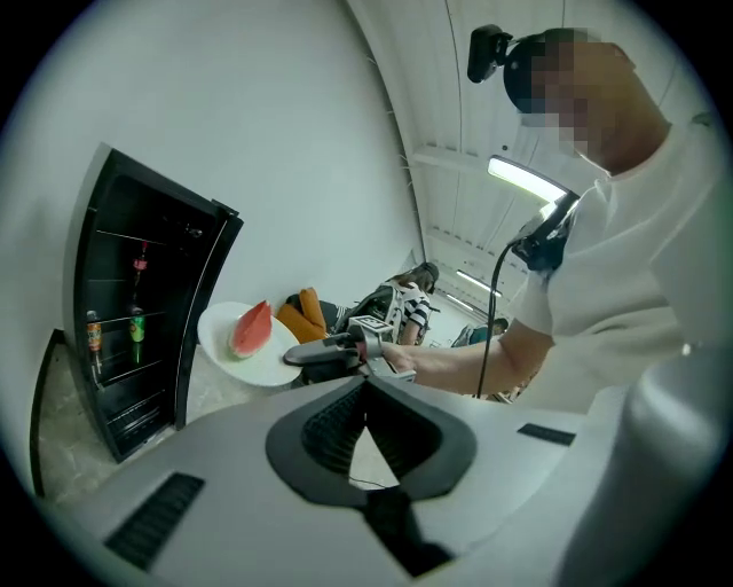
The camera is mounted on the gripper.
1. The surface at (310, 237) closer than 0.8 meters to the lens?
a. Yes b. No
b
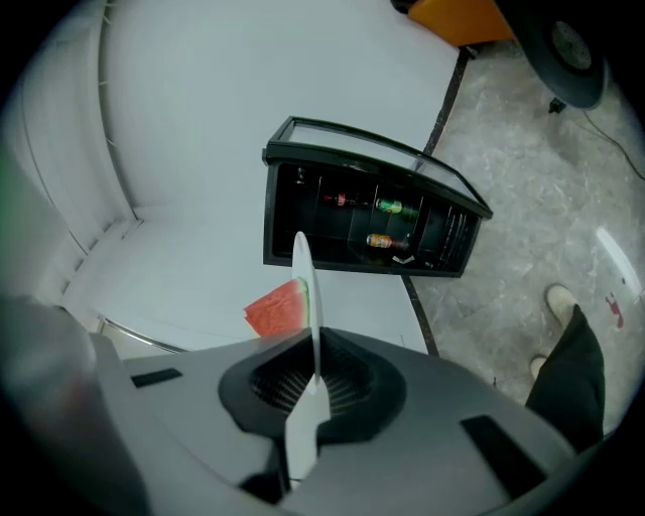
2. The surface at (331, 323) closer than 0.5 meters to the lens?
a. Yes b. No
b
